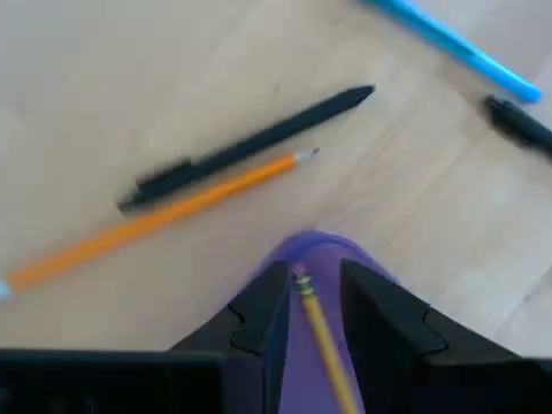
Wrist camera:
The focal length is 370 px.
Input: What depth would a depth sensor at the camera report for the orange pencil at 145,224, in centimeters?
Output: 18.8 cm
Input: Estimate the camera's range to the black pen at 246,146. (in centimeters)
Output: 19.1 cm
Input: Does the camera see point 246,331 from a shorter distance than point 238,165? True or false?
Output: true
